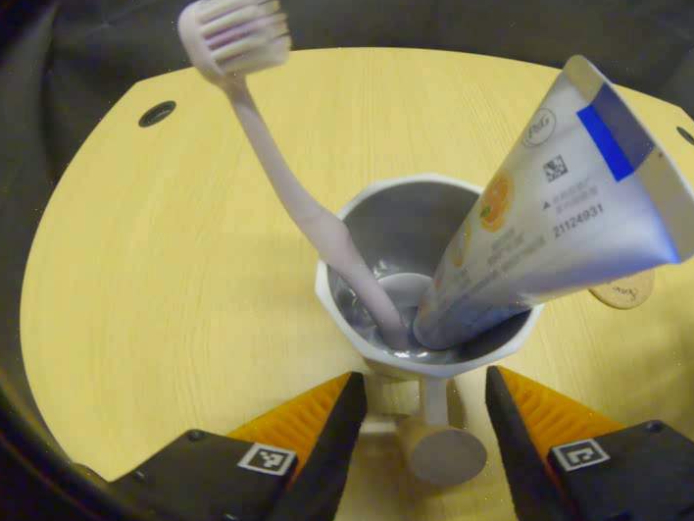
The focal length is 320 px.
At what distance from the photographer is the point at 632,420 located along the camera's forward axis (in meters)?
0.14

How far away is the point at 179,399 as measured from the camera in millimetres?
196

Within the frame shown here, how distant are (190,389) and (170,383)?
0.02m

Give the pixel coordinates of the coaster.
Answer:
[625,291]

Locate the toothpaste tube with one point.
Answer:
[562,205]

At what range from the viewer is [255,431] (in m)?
0.10

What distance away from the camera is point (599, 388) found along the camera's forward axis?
0.526 feet

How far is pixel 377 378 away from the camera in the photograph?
19.1 centimetres

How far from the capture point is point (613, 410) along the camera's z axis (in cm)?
15.1

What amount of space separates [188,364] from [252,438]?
15.0cm

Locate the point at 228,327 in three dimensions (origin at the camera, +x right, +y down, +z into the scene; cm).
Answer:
(-9.0, 5.7, 21.9)

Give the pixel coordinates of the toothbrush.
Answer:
[277,176]

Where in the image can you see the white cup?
[422,272]

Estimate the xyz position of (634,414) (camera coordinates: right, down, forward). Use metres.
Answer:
(0.220, 0.159, 0.144)

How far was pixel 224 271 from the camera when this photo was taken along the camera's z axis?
23.7 centimetres

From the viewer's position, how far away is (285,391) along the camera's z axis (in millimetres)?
196
